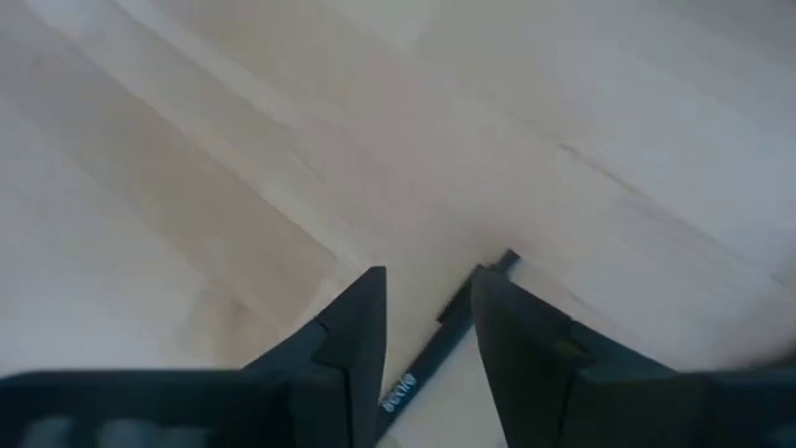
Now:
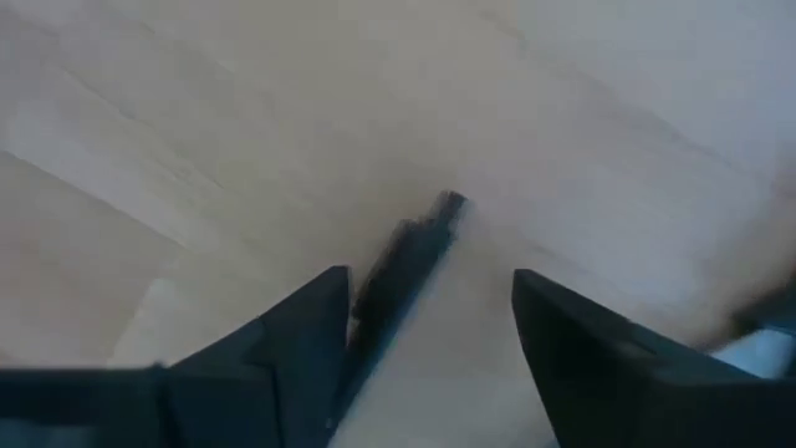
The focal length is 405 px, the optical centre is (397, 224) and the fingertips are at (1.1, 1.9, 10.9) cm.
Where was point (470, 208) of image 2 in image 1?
[522, 262]
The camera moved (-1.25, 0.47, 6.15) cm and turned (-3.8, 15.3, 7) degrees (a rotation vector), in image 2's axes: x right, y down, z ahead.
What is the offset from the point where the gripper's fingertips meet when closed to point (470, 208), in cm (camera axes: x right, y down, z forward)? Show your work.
Same point in image 1: (522, 262)
Lens distortion: small
With the camera's turn undone = (522, 262) rotated by (3.8, -15.3, -7) degrees = (412, 226)
Parallax in x = 412 - 470 = -58 px
Pixels from centre = 412 - 397 = 15 px
Depth = (focal length * move right - pixels from centre * move ahead) / parallax = (405 * (-1.25) - 15 * 6.15) / (-58) = (-506.25 - 92.25) / (-58) = -598.5 / (-58) = 10.3 cm
Right of the camera = (x - centre x) * depth / focal length = (470 - 397) * 10.3 / 405 = 1.9 cm
Down from the camera = (y - centre y) * depth / focal length = (208 - 224) * 10.3 / 405 = -0.4 cm
From the fingertips = (right, down, depth) - fingertips = (1.9, -0.4, 10.3) - (1.1, 1.9, 10.9) = (0.8, -2.3, -0.6) cm
Between the fingers? no
